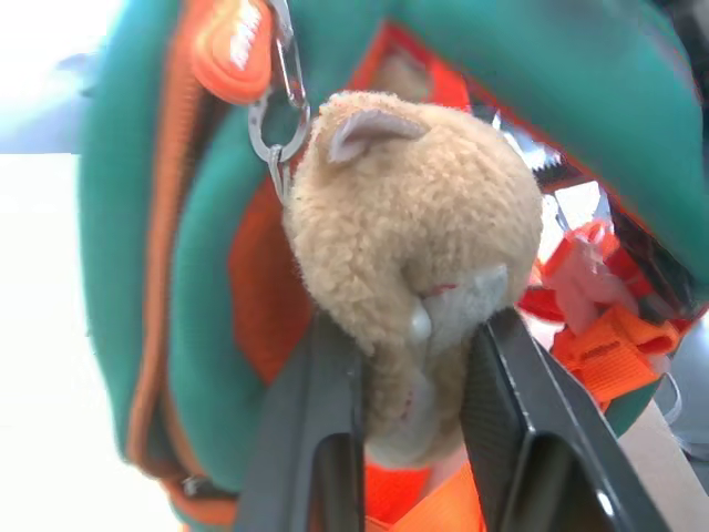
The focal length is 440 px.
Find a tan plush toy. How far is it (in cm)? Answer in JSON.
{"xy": [412, 218], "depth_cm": 6.7}
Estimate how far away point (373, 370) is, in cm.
7.2
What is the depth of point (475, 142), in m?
0.07
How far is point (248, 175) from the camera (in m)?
0.08
